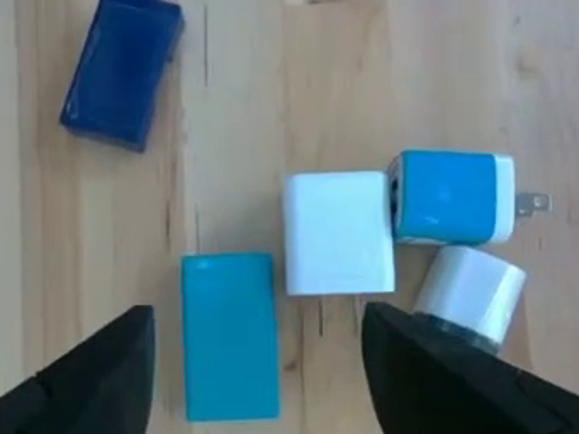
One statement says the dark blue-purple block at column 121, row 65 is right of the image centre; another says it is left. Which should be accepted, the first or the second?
the second
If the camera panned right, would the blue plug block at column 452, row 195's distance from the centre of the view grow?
no
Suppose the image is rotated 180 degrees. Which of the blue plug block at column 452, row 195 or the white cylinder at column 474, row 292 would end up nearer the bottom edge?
the blue plug block
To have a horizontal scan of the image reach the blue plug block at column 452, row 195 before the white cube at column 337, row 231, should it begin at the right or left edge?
right
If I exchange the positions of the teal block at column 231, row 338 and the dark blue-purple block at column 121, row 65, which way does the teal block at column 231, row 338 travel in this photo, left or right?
left
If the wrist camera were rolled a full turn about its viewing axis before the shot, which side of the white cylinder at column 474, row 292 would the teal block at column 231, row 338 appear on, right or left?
left
